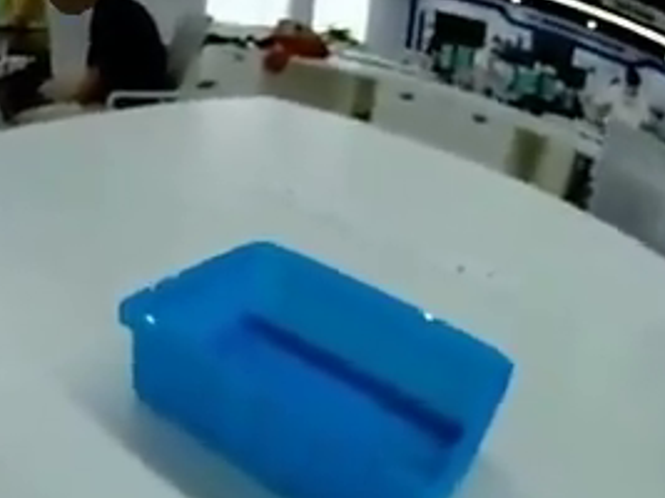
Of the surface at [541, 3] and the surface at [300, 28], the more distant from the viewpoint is the surface at [541, 3].
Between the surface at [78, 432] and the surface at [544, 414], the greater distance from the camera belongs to the surface at [544, 414].
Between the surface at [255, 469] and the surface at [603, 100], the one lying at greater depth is the surface at [603, 100].
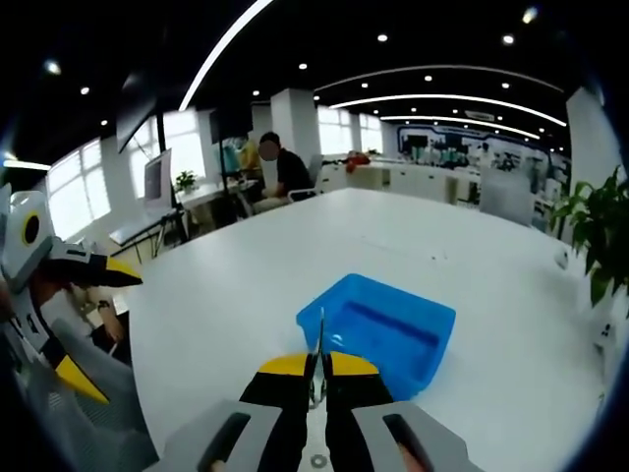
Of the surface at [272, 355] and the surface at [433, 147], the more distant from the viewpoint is the surface at [433, 147].
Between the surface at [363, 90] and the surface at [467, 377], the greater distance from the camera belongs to the surface at [363, 90].
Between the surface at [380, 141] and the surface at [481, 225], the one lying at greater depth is the surface at [380, 141].
